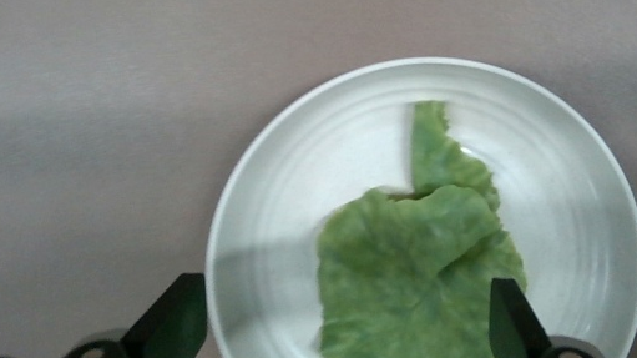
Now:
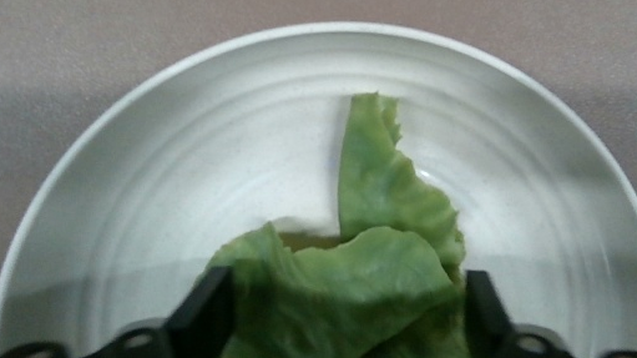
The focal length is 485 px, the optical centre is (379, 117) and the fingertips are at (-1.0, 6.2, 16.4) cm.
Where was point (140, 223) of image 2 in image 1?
[281, 200]
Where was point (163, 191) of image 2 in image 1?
[294, 178]
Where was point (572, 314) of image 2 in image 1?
[578, 239]
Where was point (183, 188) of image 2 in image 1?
[307, 175]
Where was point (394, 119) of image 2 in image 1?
[444, 116]
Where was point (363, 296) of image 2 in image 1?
[439, 231]
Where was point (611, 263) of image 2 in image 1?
[601, 202]
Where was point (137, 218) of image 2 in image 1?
[279, 197]
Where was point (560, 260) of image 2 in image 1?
[566, 203]
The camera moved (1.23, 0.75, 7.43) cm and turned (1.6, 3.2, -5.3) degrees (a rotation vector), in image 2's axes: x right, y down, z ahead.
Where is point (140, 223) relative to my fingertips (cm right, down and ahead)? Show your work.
Match in image 1: (281, 200)
Lens distortion: small
Without the rotation = (281, 200) rotated by (-1.6, -3.2, 5.3) degrees = (244, 204)
Parallax in x = 244 - 140 = 104 px
Pixels from centre = 244 - 379 = -135 px
Depth = (focal length * move right - pixels from centre * move ahead) / parallax = (485 * 1.23 - (-135) * 7.43) / 104 = (596.55 - (-1003.05)) / 104 = 1599.6 / 104 = 15.4 cm
Right of the camera = (x - centre x) * depth / focal length = (140 - 379) * 15.4 / 485 = -7.6 cm
Down from the camera = (y - centre y) * depth / focal length = (223 - 117) * 15.4 / 485 = 3.4 cm
Offset = (right, down, depth) - fingertips = (-7.6, 3.4, 15.4) - (-1.0, 6.2, 16.4) = (-6.6, -2.8, -1.0) cm
Between the fingers? no
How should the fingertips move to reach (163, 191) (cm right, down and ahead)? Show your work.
Match in image 1: (294, 178)
Lens distortion: small
Without the rotation = (294, 178) rotated by (-1.6, -3.2, 5.3) degrees = (259, 183)
Parallax in x = 259 - 163 = 96 px
Pixels from centre = 259 - 379 = -120 px
Depth = (focal length * move right - pixels from centre * move ahead) / parallax = (485 * 1.23 - (-120) * 7.43) / 96 = (596.55 - (-891.6)) / 96 = 1488.15 / 96 = 15.5 cm
Right of the camera = (x - centre x) * depth / focal length = (163 - 379) * 15.5 / 485 = -6.9 cm
Down from the camera = (y - centre y) * depth / focal length = (191 - 117) * 15.5 / 485 = 2.4 cm
Offset = (right, down, depth) - fingertips = (-6.9, 2.4, 15.5) - (-1.0, 6.2, 16.4) = (-5.9, -3.8, -0.9) cm
Between the fingers? no
